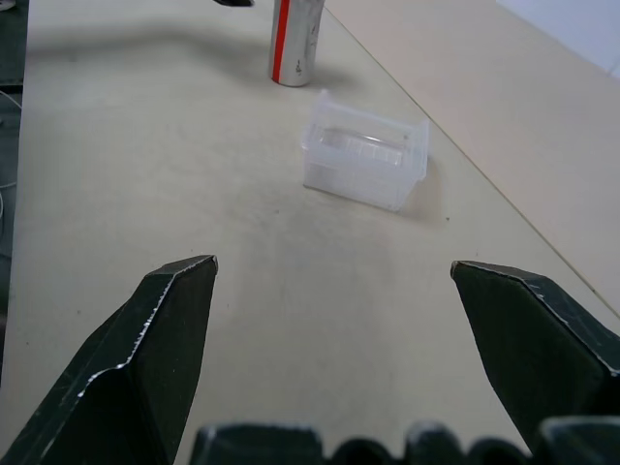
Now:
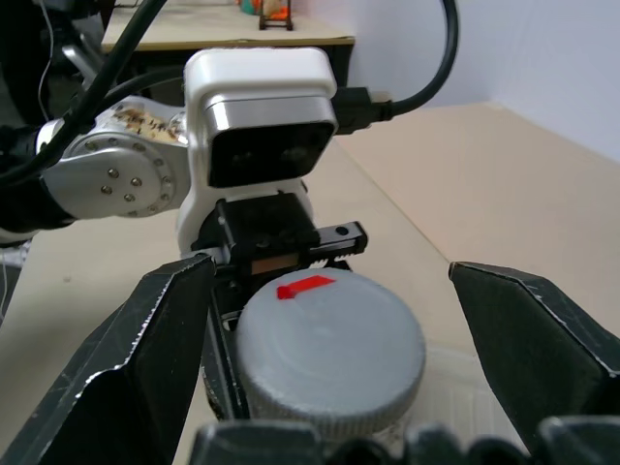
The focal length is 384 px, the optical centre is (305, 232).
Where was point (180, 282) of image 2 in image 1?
on the gripper
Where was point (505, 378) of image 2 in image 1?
on the gripper
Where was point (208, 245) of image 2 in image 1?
out of view
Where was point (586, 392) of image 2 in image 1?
on the gripper
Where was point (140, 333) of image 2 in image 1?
on the gripper
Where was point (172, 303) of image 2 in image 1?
on the gripper
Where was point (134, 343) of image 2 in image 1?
on the gripper
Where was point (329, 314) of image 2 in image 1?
out of view
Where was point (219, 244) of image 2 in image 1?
out of view
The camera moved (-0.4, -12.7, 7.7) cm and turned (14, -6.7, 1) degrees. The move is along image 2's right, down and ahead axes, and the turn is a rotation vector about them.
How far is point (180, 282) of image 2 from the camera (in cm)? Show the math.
In image 1: it moves with the camera, so can't triangulate
Estimated depth ≈ 7.6 cm
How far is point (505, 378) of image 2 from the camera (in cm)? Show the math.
In image 1: it moves with the camera, so can't triangulate
Estimated depth ≈ 8.0 cm
